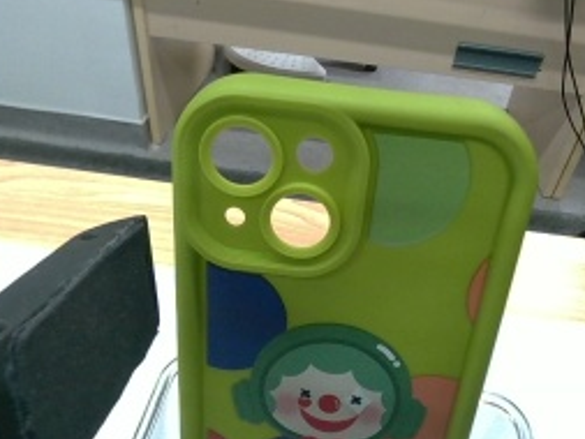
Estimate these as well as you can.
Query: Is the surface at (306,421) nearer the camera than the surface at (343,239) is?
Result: no
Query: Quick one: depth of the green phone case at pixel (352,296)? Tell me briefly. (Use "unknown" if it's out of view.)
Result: Somewhere near 11.6 centimeters.
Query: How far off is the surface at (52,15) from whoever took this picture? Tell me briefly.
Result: The depth is 128.9 centimeters.
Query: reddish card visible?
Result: no
